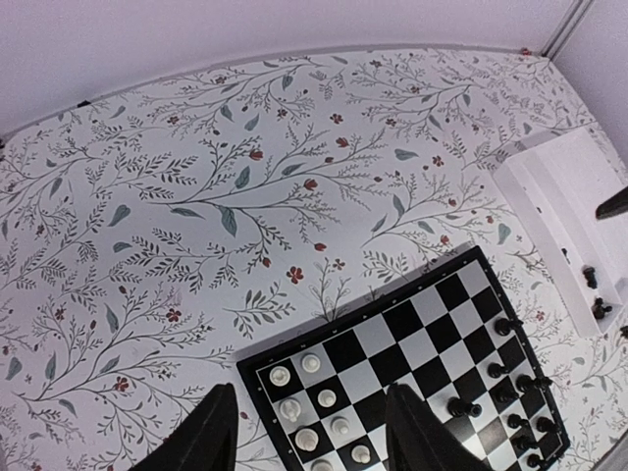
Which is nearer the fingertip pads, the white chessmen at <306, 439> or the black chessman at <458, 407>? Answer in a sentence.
Of the white chessmen at <306, 439> and the black chessman at <458, 407>, the one the claw is nearest to is the white chessmen.
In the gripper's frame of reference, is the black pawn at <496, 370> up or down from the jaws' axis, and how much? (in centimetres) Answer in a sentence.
In the gripper frame, the vertical correction needed to align with the black pawn at <496, 370> is 16.3 centimeters down.
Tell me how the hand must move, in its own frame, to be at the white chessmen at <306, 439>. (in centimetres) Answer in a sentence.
Measured from the fingertips in the tool frame, the white chessmen at <306, 439> lies 0.5 centimeters left, 18.0 centimeters down and 8.5 centimeters forward.
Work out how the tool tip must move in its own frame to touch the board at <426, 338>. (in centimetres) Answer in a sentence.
Measured from the fingertips in the end effector's frame, the board at <426, 338> lies 11.0 centimeters right, 13.5 centimeters down and 16.3 centimeters forward.
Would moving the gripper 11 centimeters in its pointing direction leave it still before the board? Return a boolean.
true
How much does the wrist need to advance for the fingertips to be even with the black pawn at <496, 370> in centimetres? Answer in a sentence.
The black pawn at <496, 370> lies ahead of the gripper tips, along the gripper axis, by 13.4 centimeters.
